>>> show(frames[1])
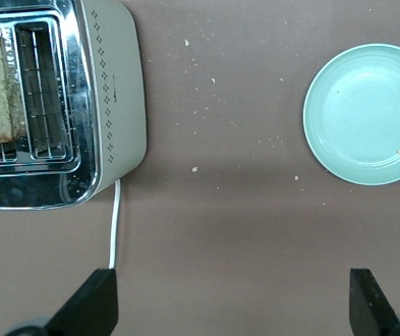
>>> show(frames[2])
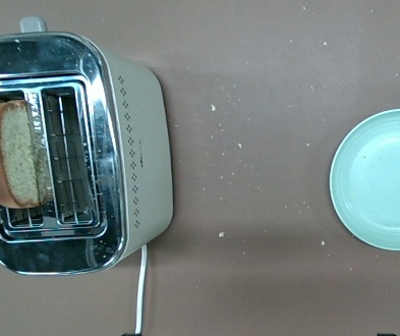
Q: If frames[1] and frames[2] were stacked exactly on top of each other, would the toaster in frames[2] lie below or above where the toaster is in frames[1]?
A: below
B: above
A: A
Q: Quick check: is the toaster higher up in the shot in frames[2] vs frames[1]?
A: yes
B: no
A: B
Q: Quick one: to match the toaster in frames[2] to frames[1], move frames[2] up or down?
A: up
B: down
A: A
